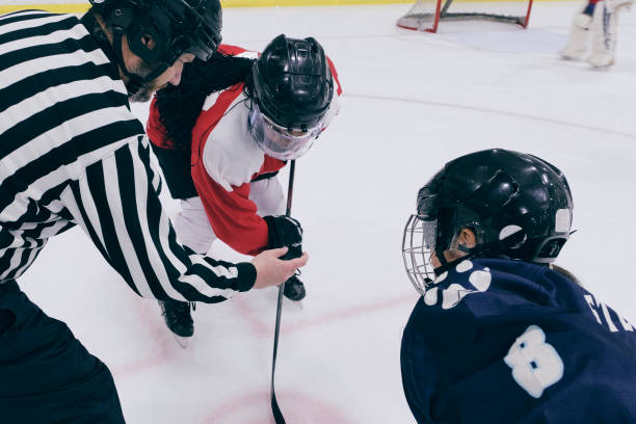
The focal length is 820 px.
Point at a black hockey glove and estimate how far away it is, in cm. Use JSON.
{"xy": [285, 235], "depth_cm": 237.2}
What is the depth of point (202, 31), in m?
1.698
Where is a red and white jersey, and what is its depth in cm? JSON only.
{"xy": [234, 163], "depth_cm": 218.3}
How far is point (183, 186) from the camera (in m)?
2.546
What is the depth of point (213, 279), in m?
1.734
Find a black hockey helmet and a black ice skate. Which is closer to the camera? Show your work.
Black hockey helmet: pixel (495, 207), depth ≈ 175.6 cm
Black ice skate: pixel (178, 319), depth ≈ 247.4 cm
Compare the depths: 175.6 < 247.4
Closer: black hockey helmet
